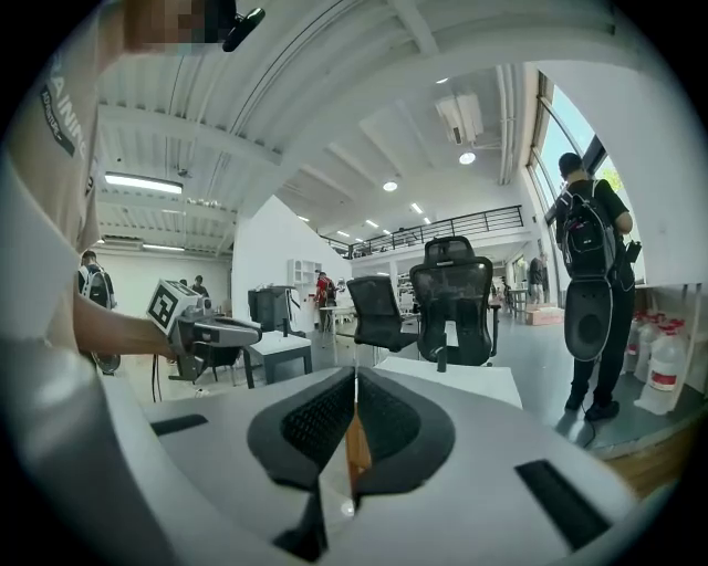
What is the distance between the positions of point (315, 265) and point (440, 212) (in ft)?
16.804

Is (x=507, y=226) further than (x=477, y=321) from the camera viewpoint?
Yes

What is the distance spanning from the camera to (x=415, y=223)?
6578 mm

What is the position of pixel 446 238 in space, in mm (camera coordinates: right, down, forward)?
(552, -286, 924)

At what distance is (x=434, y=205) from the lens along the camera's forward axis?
5.871m

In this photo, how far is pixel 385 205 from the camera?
6.754 m

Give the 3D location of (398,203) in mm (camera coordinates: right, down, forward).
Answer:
(1836, -3463, 6580)

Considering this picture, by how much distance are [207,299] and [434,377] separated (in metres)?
0.799

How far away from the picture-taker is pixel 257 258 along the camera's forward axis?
315.1 cm

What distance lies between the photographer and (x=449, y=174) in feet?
16.866

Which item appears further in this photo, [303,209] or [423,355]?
[303,209]

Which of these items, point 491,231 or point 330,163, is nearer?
point 491,231

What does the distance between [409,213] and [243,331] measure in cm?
741.0

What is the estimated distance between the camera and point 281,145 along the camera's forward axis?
152.5cm

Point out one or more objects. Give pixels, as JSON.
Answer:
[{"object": "person", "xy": [615, 202]}]

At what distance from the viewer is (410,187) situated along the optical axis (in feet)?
20.207

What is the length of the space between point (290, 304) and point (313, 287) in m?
1.867

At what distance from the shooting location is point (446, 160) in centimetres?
485.3
